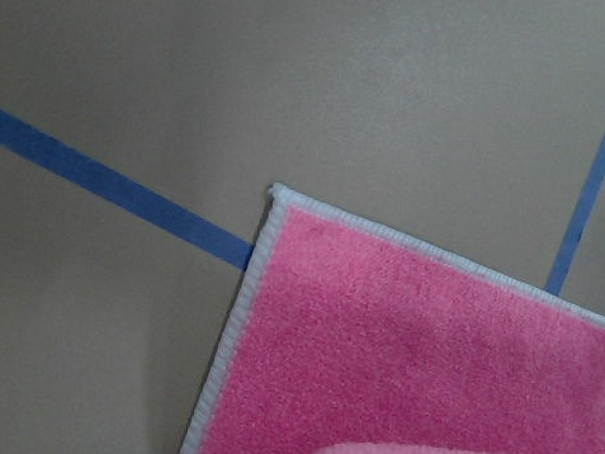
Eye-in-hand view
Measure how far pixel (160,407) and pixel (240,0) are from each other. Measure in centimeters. 15.2 centimeters
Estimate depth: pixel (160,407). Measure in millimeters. 209 millimeters
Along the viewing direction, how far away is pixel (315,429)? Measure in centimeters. 23.1 centimeters
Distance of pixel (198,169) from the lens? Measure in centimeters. 21.4 centimeters
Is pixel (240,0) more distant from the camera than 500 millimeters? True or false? false
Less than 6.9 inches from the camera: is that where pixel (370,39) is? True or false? false
